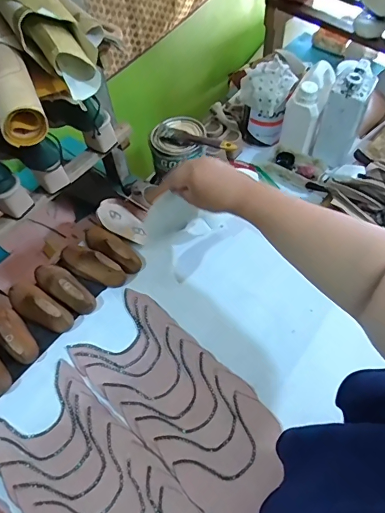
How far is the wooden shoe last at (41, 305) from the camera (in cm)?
70.8
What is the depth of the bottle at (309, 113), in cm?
85.5
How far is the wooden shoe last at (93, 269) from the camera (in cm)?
74.8
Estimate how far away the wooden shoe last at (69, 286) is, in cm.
72.4
